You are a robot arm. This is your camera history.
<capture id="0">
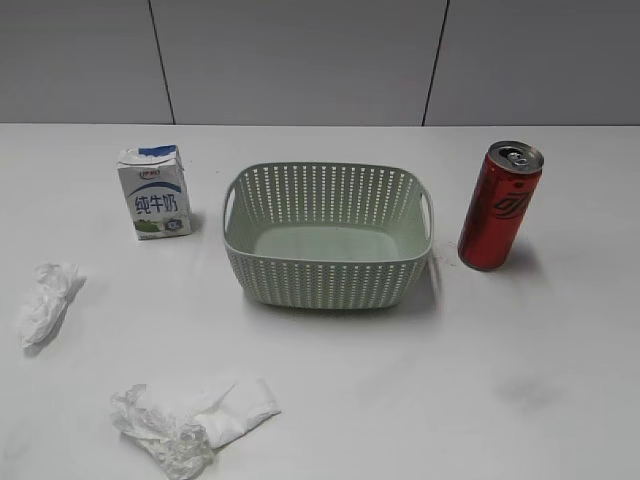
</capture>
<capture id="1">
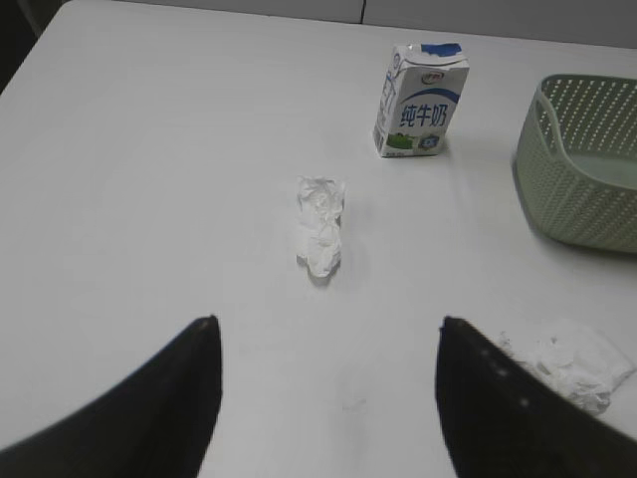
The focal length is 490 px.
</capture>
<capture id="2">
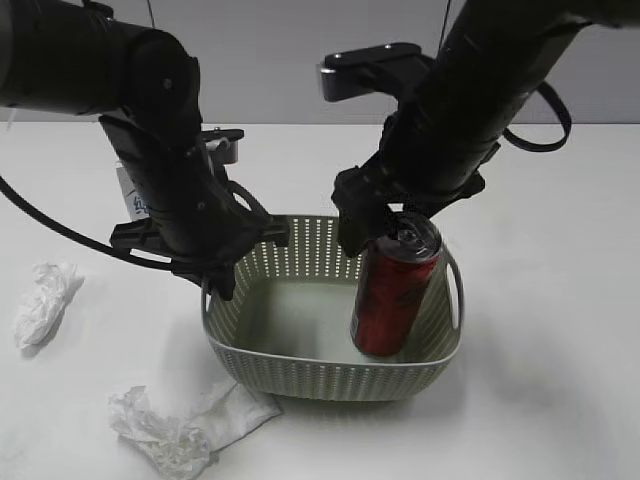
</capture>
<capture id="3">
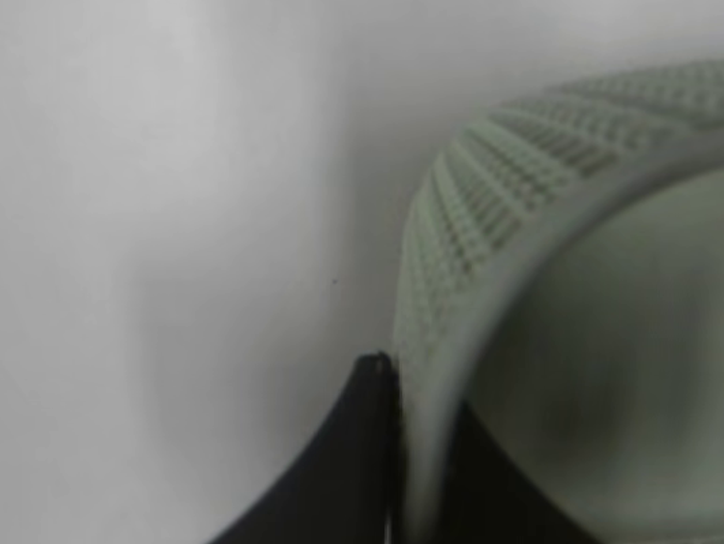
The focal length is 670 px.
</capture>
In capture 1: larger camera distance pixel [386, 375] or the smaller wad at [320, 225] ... The smaller wad at [320, 225].
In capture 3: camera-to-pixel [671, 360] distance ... 7 inches.
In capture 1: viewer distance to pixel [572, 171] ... 15 inches.
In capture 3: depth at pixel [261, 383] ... 7 inches.
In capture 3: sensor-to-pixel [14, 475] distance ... 7 inches.
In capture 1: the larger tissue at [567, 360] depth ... 14 inches.
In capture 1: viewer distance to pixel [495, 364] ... 4 inches.
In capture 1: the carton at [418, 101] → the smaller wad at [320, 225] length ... 6 inches.
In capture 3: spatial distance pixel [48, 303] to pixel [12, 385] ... 1 inch.
